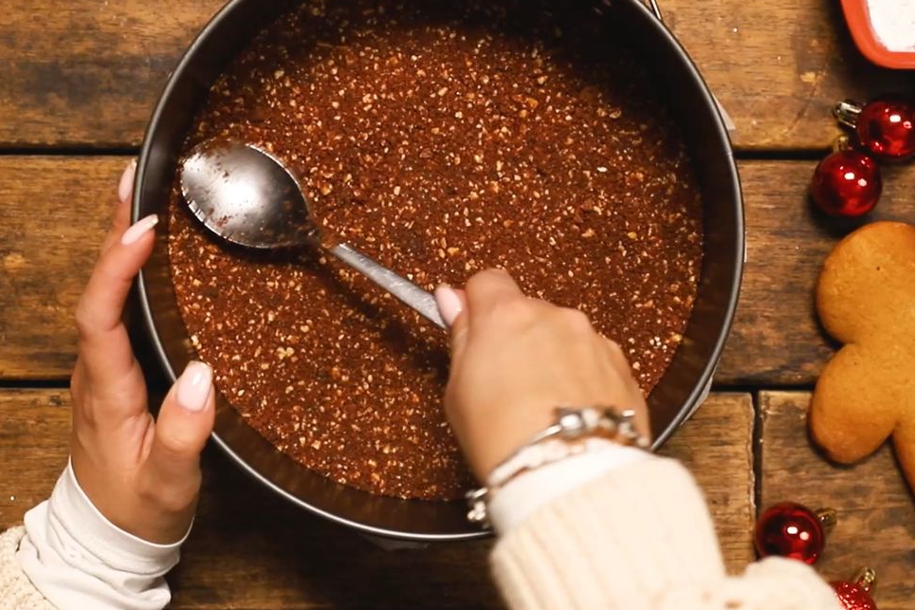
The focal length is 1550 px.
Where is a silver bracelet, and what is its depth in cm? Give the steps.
Position in the image: (542, 456)
Edges: (465, 497), (630, 410)
Apparent size = sqrt((630 - 465)^2 + (497 - 410)^2) = 187 px
True size: about 6.4 cm
Distance from the camera = focal length * true size / apparent size = 1550 * 6.4 / 187 = 53.0 cm
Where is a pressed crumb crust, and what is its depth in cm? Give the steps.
Position in the image: (431, 202)
Edges: (228, 396), (617, 46)
Apparent size = sqrt((617 - 228)^2 + (396 - 46)^2) = 523 px
True size: about 22.4 cm
Distance from the camera = focal length * true size / apparent size = 1550 * 22.4 / 523 = 66.4 cm
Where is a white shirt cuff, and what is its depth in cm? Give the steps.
Position in the image: (557, 481)
Edges: (490, 514), (635, 448)
Apparent size = sqrt((635 - 490)^2 + (514 - 448)^2) = 159 px
True size: about 5.4 cm
Distance from the camera = focal length * true size / apparent size = 1550 * 5.4 / 159 = 52.6 cm
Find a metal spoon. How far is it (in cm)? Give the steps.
Position in the image: (274, 212)
Edges: (184, 161), (444, 326)
Apparent size = sqrt((444 - 184)^2 + (326 - 161)^2) = 308 px
True size: about 13.0 cm
Distance from the camera = focal length * true size / apparent size = 1550 * 13.0 / 308 = 65.4 cm
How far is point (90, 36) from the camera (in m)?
0.696
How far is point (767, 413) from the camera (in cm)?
69.9
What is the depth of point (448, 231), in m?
0.662
